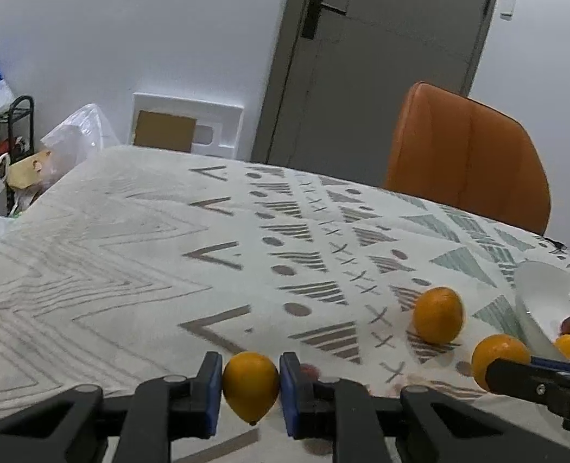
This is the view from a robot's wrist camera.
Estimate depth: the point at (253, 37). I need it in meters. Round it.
1.47 meters
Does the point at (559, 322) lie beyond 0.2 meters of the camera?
Yes
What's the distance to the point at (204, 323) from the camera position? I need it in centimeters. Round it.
23 centimeters
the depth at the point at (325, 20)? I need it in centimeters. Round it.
146 centimeters
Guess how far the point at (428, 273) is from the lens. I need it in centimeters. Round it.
36 centimeters
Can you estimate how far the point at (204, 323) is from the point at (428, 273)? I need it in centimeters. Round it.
22 centimeters
